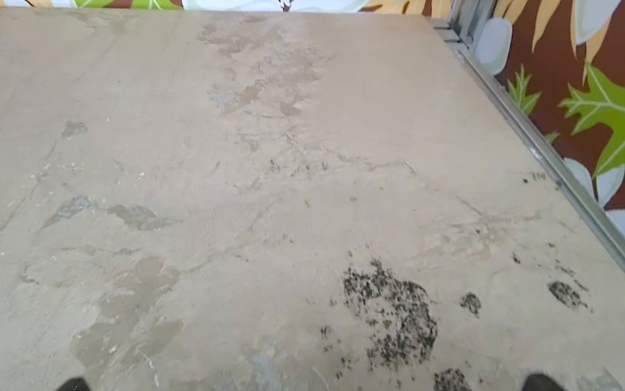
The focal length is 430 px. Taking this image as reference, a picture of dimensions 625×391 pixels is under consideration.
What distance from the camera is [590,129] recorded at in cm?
38.8

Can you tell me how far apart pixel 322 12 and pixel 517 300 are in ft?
1.223

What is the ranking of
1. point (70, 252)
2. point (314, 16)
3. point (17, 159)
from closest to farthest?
point (70, 252) < point (17, 159) < point (314, 16)

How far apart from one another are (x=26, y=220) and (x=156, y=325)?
10.2 cm

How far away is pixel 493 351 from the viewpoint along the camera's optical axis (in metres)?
0.229

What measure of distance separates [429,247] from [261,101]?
0.168 meters

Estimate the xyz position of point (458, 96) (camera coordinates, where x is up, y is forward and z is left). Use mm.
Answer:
(84, 383, -130)

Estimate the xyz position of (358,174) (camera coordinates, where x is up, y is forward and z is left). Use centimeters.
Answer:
(1.4, 30.1, -3.1)

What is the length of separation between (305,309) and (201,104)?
0.179m

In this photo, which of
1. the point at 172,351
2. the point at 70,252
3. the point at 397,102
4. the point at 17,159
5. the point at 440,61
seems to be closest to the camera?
the point at 172,351

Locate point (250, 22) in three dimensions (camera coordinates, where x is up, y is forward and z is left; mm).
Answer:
(166, 428, 64)

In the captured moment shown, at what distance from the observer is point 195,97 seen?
1.103 ft

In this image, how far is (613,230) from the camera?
341 mm

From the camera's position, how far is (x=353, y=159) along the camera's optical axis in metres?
0.311

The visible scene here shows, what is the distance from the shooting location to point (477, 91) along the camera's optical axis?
1.281ft

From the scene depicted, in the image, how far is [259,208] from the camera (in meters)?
0.271

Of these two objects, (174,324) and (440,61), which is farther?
(440,61)

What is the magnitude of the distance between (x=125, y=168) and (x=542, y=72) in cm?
40.3

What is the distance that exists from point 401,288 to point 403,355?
36 mm

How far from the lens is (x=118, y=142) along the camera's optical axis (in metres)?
0.293

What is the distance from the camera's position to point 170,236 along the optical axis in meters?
0.249

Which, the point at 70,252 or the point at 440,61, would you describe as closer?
the point at 70,252

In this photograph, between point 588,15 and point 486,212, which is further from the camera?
point 588,15
